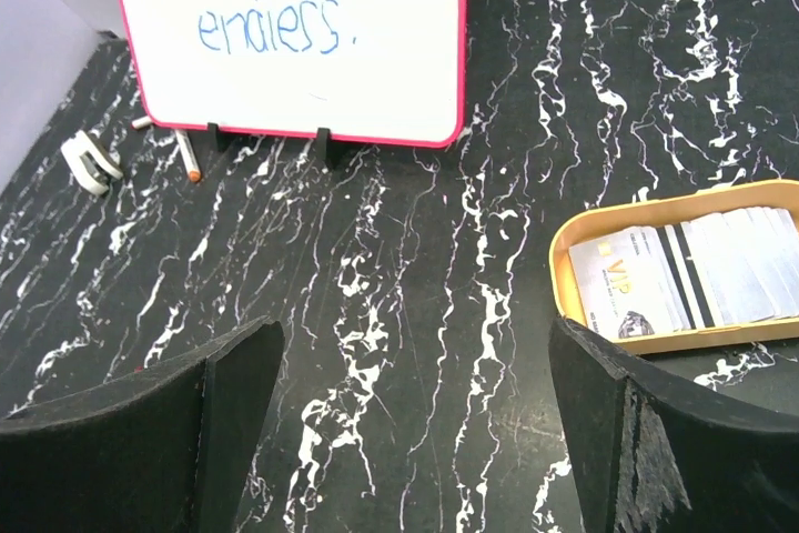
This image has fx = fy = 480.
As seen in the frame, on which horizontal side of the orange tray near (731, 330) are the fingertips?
left
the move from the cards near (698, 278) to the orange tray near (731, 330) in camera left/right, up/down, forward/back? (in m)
right: 0.002, then down: 0.032, then back: 0.035
